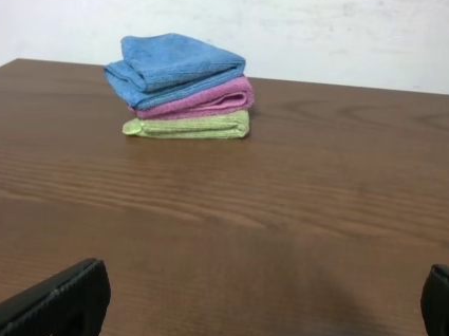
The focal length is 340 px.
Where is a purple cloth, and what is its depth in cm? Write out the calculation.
Position in the image: (226, 98)
Edge pixels: (155, 119), (252, 90)
Apparent size = √((252 - 155)² + (119 - 90)²) = 101 px
True size ≈ 12.8 cm
Depth = focal length × true size / apparent size = 340 × 12.8 / 101 = 43.1 cm
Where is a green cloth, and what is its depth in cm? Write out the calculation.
Position in the image: (226, 126)
Edge pixels: (125, 133), (248, 123)
Apparent size = √((248 - 125)² + (133 - 123)²) = 123 px
True size ≈ 15.4 cm
Depth = focal length × true size / apparent size = 340 × 15.4 / 123 = 42.6 cm
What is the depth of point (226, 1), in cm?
58.4
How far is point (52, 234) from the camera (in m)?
0.302
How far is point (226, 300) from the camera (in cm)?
25.7
